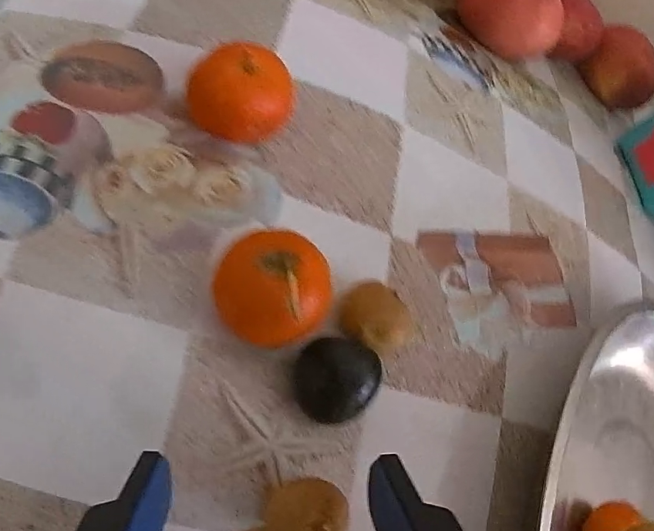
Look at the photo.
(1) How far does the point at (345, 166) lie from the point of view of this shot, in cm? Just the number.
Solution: 19.3
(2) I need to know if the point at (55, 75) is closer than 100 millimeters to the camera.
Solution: No
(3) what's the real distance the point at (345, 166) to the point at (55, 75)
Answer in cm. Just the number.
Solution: 12.4
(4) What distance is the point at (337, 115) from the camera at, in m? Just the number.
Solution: 0.201
